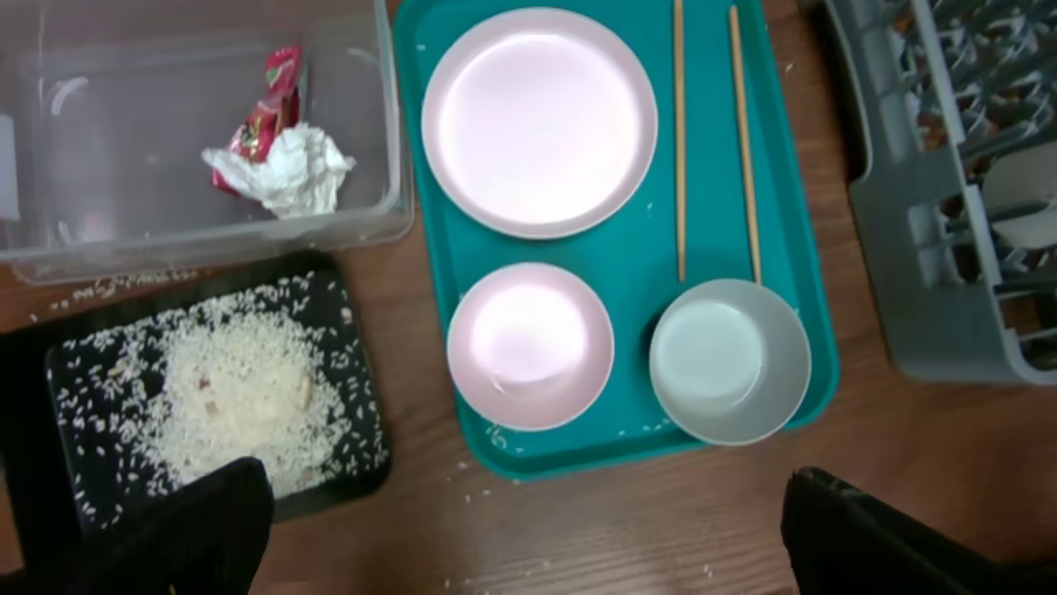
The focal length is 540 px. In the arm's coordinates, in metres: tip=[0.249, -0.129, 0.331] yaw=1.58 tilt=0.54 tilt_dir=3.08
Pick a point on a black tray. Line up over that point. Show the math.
Black tray: pixel (367, 463)
Spot straight below the gripper: (511, 375)
Error right in the image ~ -0.112 m
Error up in the image ~ -0.071 m
Image right, in the arm's axes = (cos(yaw), sin(yaw)) = (cos(1.58), sin(1.58)) = (-0.009, 1.000)
Image up, in the arm's axes = (-sin(yaw), cos(yaw)) = (-1.000, -0.009)
Move = error right * image right + error up * image up = -0.112 * (-0.009, 1.000) + (-0.071) * (-1.000, -0.009) = (0.072, -0.111) m
Goal = tip + move = (0.249, -0.129) + (0.072, -0.111) = (0.321, -0.240) m
Distance to move = sqrt(0.072**2 + (-0.111)**2) = 0.132 m
Lined up before moving (within 0.02 m)? 0.132 >= 0.02, so no
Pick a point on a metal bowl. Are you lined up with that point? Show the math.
Metal bowl: pixel (729, 359)
Spot straight below the gripper: (511, 375)
Error right in the image ~ 0.175 m
Error up in the image ~ 0.014 m
Image right, in the arm's axes = (cos(yaw), sin(yaw)) = (cos(1.58), sin(1.58)) = (-0.009, 1.000)
Image up, in the arm's axes = (-sin(yaw), cos(yaw)) = (-1.000, -0.009)
Move = error right * image right + error up * image up = 0.175 * (-0.009, 1.000) + 0.014 * (-1.000, -0.009) = (-0.016, 0.175) m
Goal = tip + move = (0.249, -0.129) + (-0.016, 0.175) = (0.233, 0.046) m
Distance to move = sqrt((-0.016)**2 + 0.175**2) = 0.176 m
Lined up (within 0.02 m)? 0.176 >= 0.02, so no
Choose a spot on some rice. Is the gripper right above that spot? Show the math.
Rice: pixel (232, 389)
Spot straight below the gripper: (511, 375)
Error right in the image ~ -0.220 m
Error up in the image ~ -0.015 m
Image right, in the arm's axes = (cos(yaw), sin(yaw)) = (cos(1.58), sin(1.58)) = (-0.009, 1.000)
Image up, in the arm's axes = (-sin(yaw), cos(yaw)) = (-1.000, -0.009)
Move = error right * image right + error up * image up = -0.220 * (-0.009, 1.000) + (-0.015) * (-1.000, -0.009) = (0.017, -0.220) m
Goal = tip + move = (0.249, -0.129) + (0.017, -0.220) = (0.266, -0.349) m
Distance to move = sqrt(0.017**2 + (-0.220)**2) = 0.221 m
Lined up (within 0.02 m)? 0.221 >= 0.02, so no
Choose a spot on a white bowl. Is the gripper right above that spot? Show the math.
White bowl: pixel (529, 344)
Spot straight below the gripper: (511, 375)
Error right in the image ~ 0.014 m
Error up in the image ~ 0.024 m
Image right, in the arm's axes = (cos(yaw), sin(yaw)) = (cos(1.58), sin(1.58)) = (-0.009, 1.000)
Image up, in the arm's axes = (-sin(yaw), cos(yaw)) = (-1.000, -0.009)
Move = error right * image right + error up * image up = 0.014 * (-0.009, 1.000) + 0.024 * (-1.000, -0.009) = (-0.024, 0.014) m
Goal = tip + move = (0.249, -0.129) + (-0.024, 0.014) = (0.225, -0.115) m
Distance to move = sqrt((-0.024)**2 + 0.014**2) = 0.028 m
Lined up (within 0.02 m)? 0.028 >= 0.02, so no
